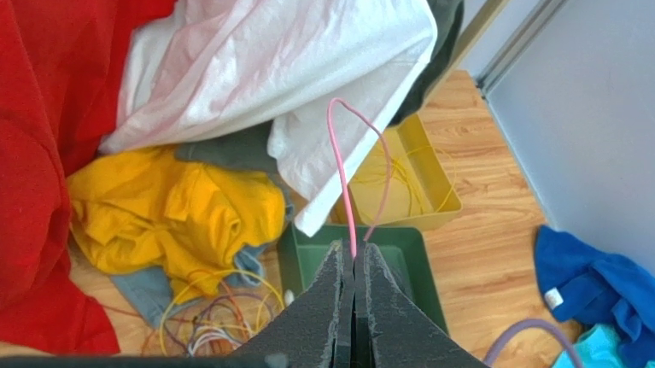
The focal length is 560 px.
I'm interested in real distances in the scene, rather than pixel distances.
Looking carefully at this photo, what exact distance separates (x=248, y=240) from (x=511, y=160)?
0.615 metres

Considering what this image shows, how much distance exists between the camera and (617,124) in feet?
2.987

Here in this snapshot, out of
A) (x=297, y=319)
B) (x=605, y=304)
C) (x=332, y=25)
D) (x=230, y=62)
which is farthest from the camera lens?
(x=605, y=304)

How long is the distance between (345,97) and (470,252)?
1.529 feet

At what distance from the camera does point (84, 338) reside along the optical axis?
0.597m

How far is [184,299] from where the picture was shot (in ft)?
2.123

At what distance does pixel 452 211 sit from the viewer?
827 mm

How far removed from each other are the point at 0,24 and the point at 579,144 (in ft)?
3.040

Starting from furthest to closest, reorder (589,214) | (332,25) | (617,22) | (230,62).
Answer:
(589,214) > (617,22) > (230,62) > (332,25)

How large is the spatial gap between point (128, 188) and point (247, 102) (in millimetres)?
204

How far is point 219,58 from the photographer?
1.841 feet

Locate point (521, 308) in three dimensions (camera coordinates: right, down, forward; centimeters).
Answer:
(30.3, 19.5, 84.8)

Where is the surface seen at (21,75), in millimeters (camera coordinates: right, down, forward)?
(-174, -62, 325)

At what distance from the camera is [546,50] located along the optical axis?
3.388 ft

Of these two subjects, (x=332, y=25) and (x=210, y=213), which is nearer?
(x=332, y=25)

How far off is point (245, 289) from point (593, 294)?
54.1cm

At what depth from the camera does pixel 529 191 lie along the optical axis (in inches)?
39.55

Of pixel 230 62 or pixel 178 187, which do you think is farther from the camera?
pixel 178 187

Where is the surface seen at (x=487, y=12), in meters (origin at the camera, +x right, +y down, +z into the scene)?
(0.223, -0.239, 0.760)

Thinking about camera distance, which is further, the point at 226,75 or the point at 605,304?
the point at 605,304

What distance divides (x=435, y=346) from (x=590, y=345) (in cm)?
85.2

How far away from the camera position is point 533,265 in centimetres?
90.8

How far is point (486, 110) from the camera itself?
1.089 meters
